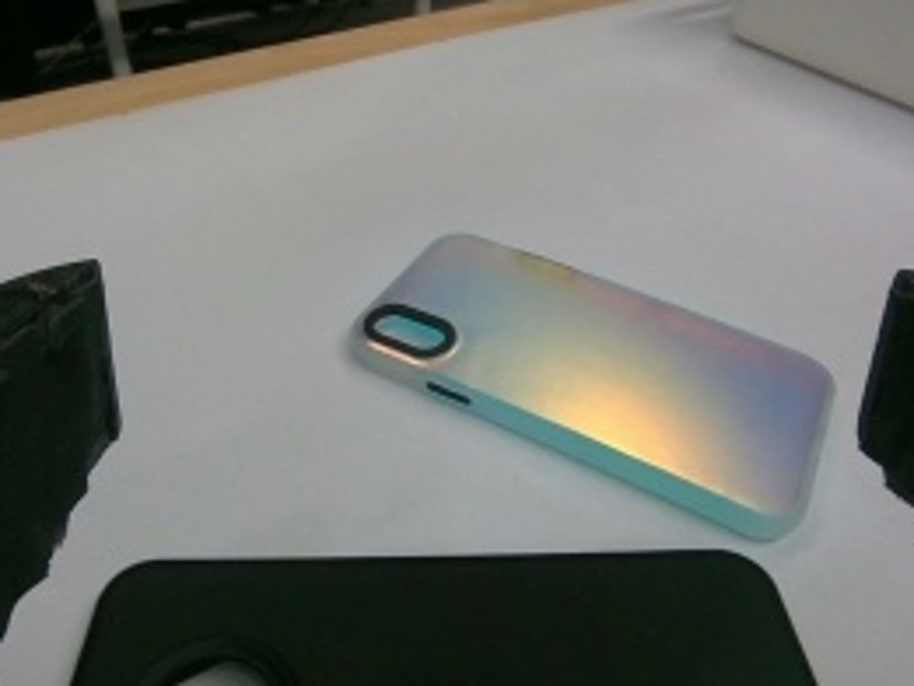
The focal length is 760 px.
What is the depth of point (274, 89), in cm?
42.6
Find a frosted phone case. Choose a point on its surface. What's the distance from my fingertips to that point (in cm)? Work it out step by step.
Where the fingertips would meet: at (481, 317), depth ≈ 11.4 cm
Frosted phone case: at (642, 386), depth ≈ 24.0 cm
Ahead = object depth − fingertip depth = 24.0 − 11.4 = 12.6 cm
Right of the fingertips ≈ 6.2 cm
Down from the fingertips ≈ 3.0 cm
Straight-line distance = √(ahead² + right² + down²) = √(12.6² + 6.2² + 3.0²) = 14.4 cm
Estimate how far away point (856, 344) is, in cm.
26.5
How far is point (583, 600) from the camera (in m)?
0.181
